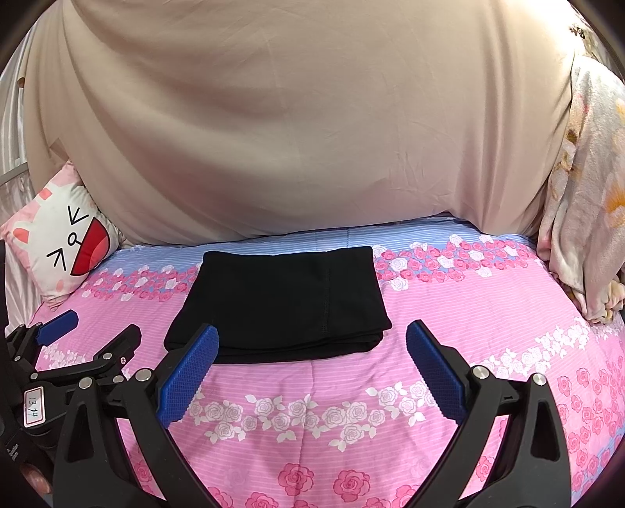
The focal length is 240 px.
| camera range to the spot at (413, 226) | 49.0 cm |
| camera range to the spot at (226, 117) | 32.3 cm |
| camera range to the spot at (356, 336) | 26.5 cm |
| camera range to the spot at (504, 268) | 35.4 cm |
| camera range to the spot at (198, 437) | 19.1 cm |
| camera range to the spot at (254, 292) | 34.5 cm |
